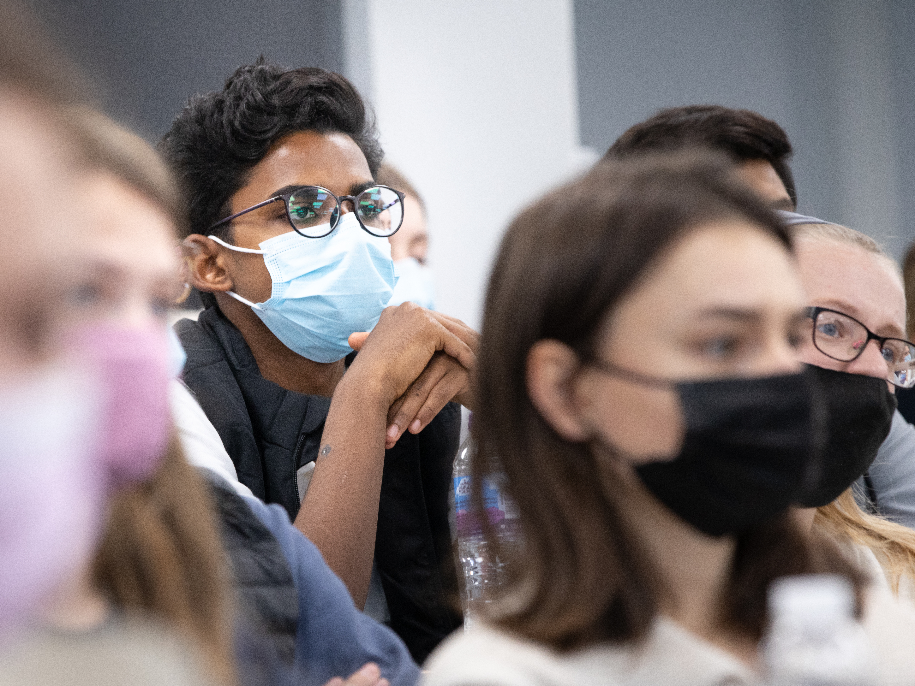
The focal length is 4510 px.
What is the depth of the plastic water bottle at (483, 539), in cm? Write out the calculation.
Opposite edges: (472, 424), (484, 608)
Real size ≈ 17.1 cm
Size in the image = √((484 − 472)² + (608 − 424)²) = 184 px
Depth = focal length × real size / size in the image = 4510 × 17.1 / 184 = 419.1 cm
